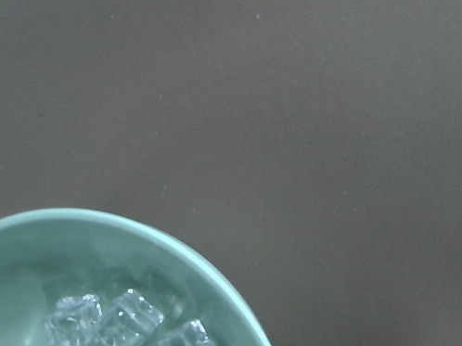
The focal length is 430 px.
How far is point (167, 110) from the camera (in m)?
0.18
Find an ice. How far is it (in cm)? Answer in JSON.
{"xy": [70, 325], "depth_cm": 17.3}
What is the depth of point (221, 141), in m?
0.18
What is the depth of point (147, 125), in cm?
18.5
